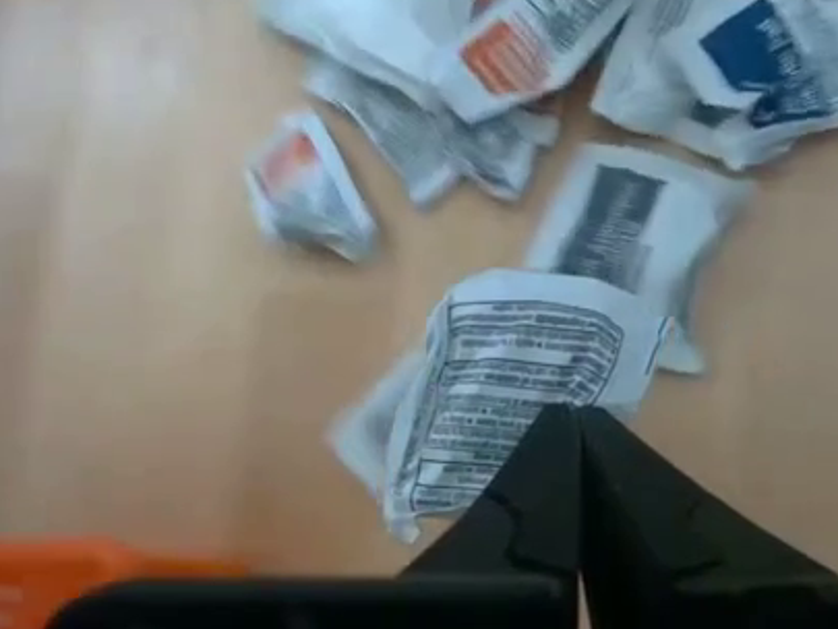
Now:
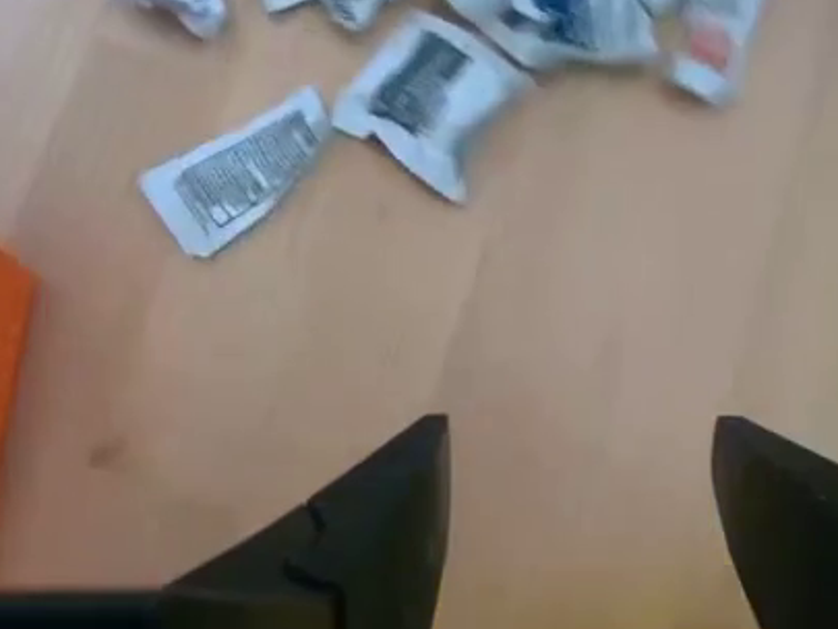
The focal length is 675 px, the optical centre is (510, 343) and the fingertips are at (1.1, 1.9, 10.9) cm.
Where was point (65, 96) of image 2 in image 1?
[244, 365]
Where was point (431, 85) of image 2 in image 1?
[622, 237]
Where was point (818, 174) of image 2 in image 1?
out of view
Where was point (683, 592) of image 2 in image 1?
out of view
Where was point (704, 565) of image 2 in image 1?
out of view
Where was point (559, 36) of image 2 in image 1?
[777, 114]
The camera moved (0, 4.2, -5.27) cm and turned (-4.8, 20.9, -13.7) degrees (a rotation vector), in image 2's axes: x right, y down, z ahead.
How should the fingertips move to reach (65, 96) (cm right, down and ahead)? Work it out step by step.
Same point in image 1: (244, 365)
Lens distortion: small
With the camera's turn undone = (244, 365) rotated by (4.8, -20.9, 13.7) degrees = (-96, 191)
Disparity in x = -96 − 65 = -161 px
Pixels from centre = -96 − 510 = -606 px
Depth = (focal length × move right − pixels from centre × move ahead) ÷ disparity = (675 × 0 − (-606) × (-5.27)) ÷ (-161) = (0 − 3193.62) ÷ (-161) = -3193.62 ÷ (-161) = 19.8 cm
Right of the camera ≈ -13.2 cm
Down from the camera ≈ -7.4 cm
Offset = (right, down, depth) − fingertips = (-13.2, -7.4, 19.8) − (1.1, 1.9, 10.9) = (-14.3, -9.3, 8.9) cm
Would closing now pinch that exact spot? no
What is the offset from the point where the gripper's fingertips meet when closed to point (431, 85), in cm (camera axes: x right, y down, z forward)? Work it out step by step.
Same point in image 1: (622, 237)
Lens distortion: small
With the camera's turn undone = (622, 237) rotated by (4.8, -20.9, 13.7) degrees = (405, 178)
Disparity in y = 178 − 85 = 93 px
Pixels from centre = 178 − 343 = -165 px
Depth = (focal length × move down − pixels from centre × move ahead) ÷ disparity = (675 × 4.2 − (-165) × (-5.27)) ÷ 93 = (2835 − 869.55) ÷ 93 = 1965.45 ÷ 93 = 21.1 cm
Right of the camera = (x − centre x) × depth ÷ focal length = (431 − 510) × 21.1 ÷ 675 = -2.5 cm
Down from the camera = (y − centre y) × depth ÷ focal length = (85 − 343) × 21.1 ÷ 675 = -8.1 cm
Offset = (right, down, depth) − fingertips = (-2.5, -8.1, 21.1) − (1.1, 1.9, 10.9) = (-3.6, -10.0, 10.2) cm
Would closing now pinch that exact spot? no
